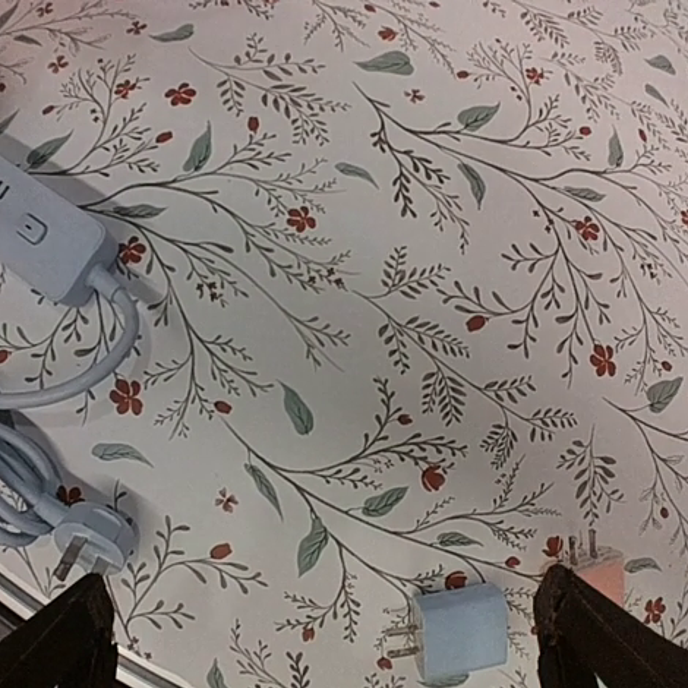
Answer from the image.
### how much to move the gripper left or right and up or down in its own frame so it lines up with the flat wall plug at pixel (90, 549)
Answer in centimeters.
The in-plane displacement from the gripper axis to the flat wall plug at pixel (90, 549) amounts to 10.7 centimeters to the left and 8.4 centimeters down.

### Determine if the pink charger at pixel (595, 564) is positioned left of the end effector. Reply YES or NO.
NO

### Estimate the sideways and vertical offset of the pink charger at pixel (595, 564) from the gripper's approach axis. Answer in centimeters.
The alignment correction needed for the pink charger at pixel (595, 564) in the end effector's frame is 13.9 centimeters to the right and 10.0 centimeters down.

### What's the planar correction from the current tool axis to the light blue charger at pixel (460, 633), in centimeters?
Go 6.5 centimeters to the right and 11.7 centimeters down.

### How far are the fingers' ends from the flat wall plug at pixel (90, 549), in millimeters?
I'd put it at 160 millimeters.

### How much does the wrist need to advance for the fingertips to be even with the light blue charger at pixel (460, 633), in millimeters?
About 64 millimeters, forward only.

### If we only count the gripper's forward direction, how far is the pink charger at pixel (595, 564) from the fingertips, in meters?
Around 0.082 meters forward.

